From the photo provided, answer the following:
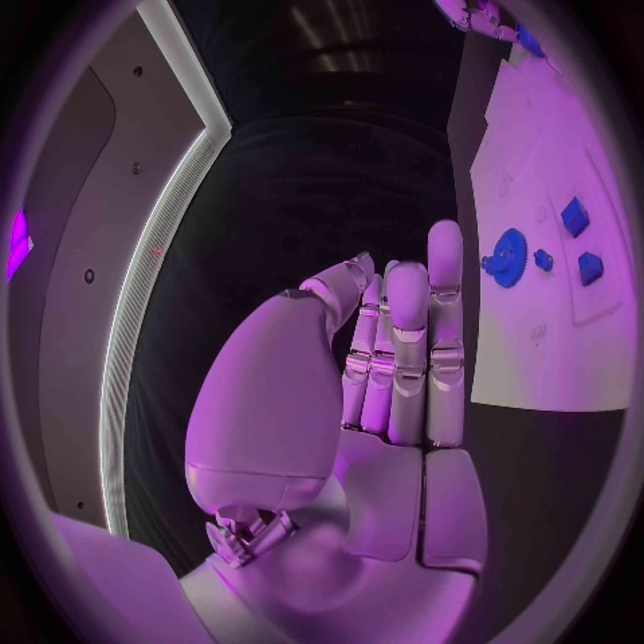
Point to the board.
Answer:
(537,349)

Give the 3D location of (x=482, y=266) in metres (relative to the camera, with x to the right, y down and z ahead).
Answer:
(0.235, -0.068, 0.207)

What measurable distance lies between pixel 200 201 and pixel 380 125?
1.278m

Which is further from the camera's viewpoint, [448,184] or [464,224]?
[448,184]

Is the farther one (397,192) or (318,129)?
(318,129)

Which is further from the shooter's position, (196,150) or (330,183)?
(196,150)

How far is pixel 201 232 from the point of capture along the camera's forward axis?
969mm

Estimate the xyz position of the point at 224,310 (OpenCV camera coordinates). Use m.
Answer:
(-0.483, -0.050, 0.804)

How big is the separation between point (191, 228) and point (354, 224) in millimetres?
1127

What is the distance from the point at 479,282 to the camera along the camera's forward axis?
239mm

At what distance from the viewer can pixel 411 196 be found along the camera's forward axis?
26.45 inches

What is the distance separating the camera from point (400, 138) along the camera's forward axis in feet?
2.359

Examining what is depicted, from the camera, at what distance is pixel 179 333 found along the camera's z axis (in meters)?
0.862

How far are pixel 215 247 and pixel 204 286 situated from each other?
0.192 metres

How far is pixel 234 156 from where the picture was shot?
3.507 ft

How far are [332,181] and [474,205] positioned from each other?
68.8 centimetres

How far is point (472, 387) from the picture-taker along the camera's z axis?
227 mm

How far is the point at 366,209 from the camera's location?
2.348 feet
